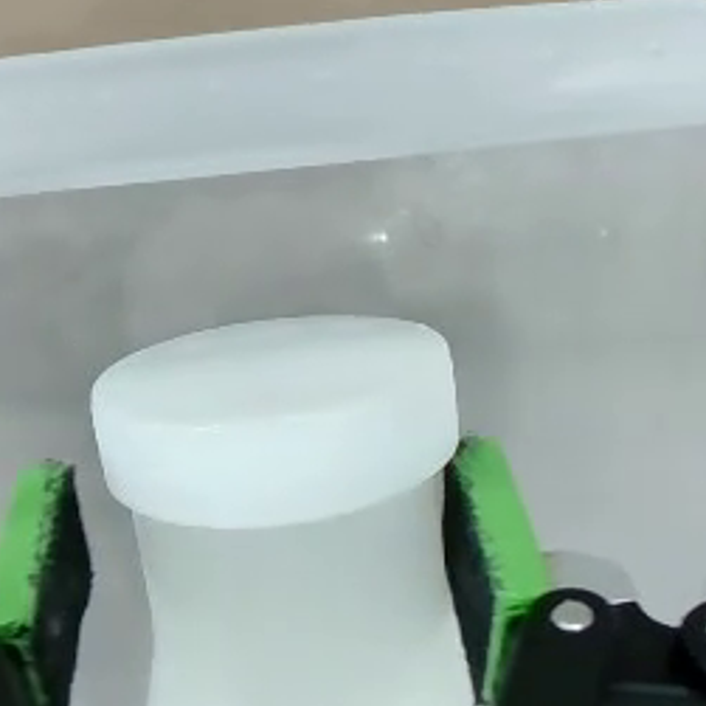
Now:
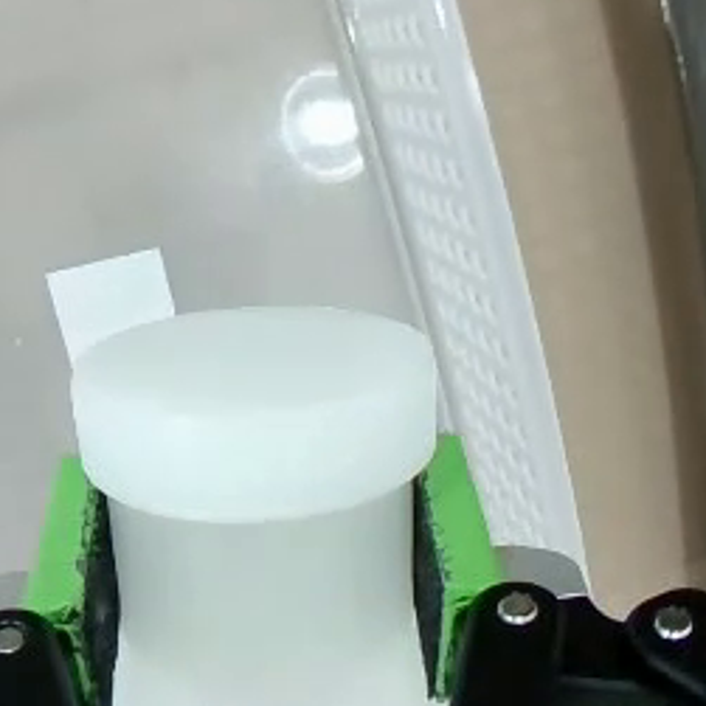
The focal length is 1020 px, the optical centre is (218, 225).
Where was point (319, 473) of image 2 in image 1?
moved
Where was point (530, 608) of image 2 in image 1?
on the gripper
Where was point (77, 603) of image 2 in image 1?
on the gripper
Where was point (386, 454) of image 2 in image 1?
moved
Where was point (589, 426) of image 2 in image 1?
out of view
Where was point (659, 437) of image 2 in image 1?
out of view
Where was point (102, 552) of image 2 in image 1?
on the gripper
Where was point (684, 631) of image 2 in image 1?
on the gripper
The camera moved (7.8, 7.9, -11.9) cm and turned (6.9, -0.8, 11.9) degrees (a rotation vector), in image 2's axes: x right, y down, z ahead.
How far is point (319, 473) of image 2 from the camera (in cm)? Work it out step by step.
In image 1: it moved, so can't triangulate
Depth by eye ≈ 12.3 cm
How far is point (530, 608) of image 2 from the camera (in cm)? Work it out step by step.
In image 1: it moves with the camera, so can't triangulate
Depth by eye ≈ 10.5 cm
